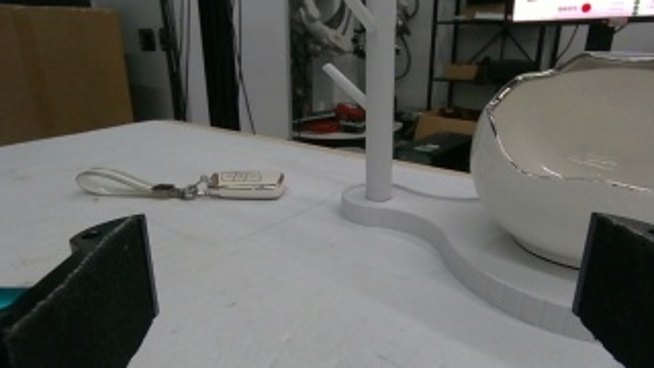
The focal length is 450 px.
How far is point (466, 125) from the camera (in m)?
2.352
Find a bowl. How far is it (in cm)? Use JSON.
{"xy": [614, 138], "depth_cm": 25.2}
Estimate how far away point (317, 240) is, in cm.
30.5
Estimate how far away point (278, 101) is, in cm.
258.2
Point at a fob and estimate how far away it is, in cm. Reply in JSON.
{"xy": [242, 185], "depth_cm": 38.7}
